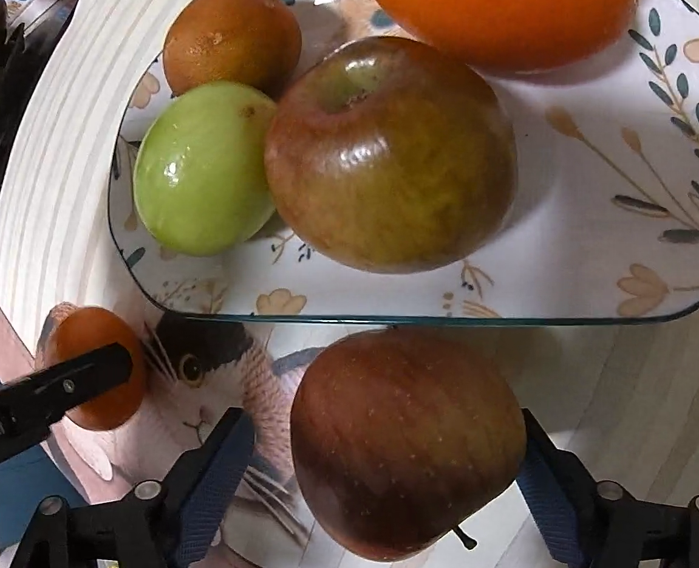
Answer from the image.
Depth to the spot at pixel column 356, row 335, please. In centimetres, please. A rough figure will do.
11 cm
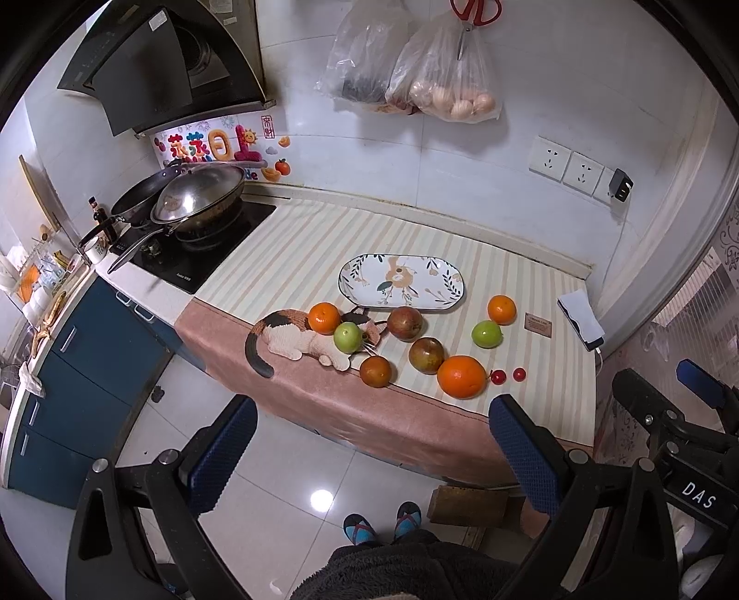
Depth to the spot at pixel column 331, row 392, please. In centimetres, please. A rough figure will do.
50 cm
